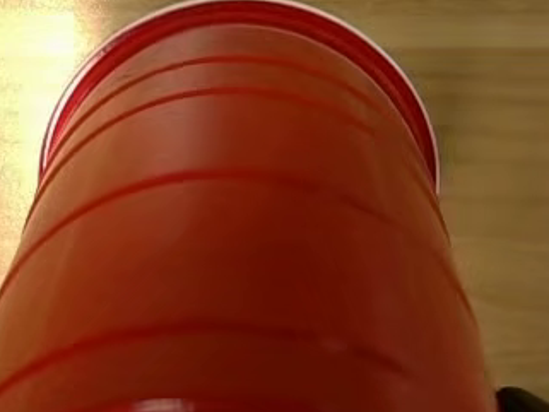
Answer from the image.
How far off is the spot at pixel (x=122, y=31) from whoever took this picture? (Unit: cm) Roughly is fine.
That's 14 centimeters.
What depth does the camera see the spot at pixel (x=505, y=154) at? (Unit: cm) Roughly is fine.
Looks like 16 centimeters.
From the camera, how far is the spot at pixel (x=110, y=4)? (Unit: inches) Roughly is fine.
It's about 6 inches away.
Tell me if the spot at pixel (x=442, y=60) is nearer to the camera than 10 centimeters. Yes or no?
No
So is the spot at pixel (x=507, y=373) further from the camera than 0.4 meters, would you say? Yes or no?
No
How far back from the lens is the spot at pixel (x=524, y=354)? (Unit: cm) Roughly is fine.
It's about 19 centimeters away.
